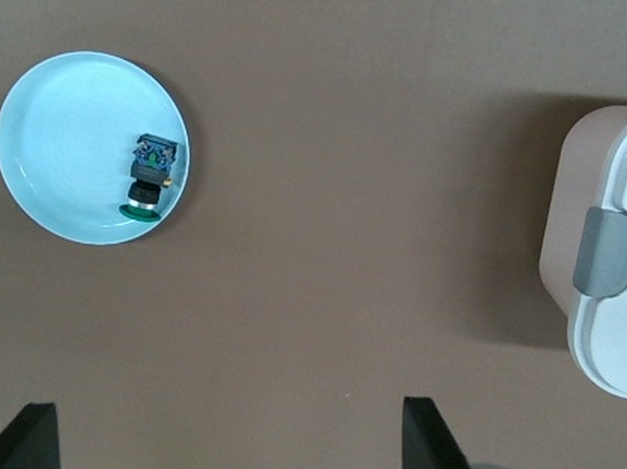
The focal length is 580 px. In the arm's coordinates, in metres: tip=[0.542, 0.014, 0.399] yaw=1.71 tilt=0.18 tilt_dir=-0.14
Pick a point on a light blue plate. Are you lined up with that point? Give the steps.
Light blue plate: pixel (74, 116)
Spot straight below the gripper: (280, 145)
Error right in the picture ≈ -0.196 m
Error up in the picture ≈ 0.031 m
Picture right, in the arm's axes = (cos(yaw), sin(yaw)) = (cos(1.71), sin(1.71)) = (-0.139, 0.990)
Picture up, in the arm's axes = (-sin(yaw), cos(yaw)) = (-0.990, -0.139)
Move = error right × picture right + error up × picture up = -0.196 × (-0.139, 0.990) + 0.031 × (-0.990, -0.139) = (-0.003, -0.198) m
Target = tip + move = (0.542, 0.014) + (-0.003, -0.198) = (0.539, -0.184) m
Distance to move = √((-0.003)² + (-0.198)²) = 0.198 m
Lined up (within 0.02 m)? 0.198 ≥ 0.02, so no
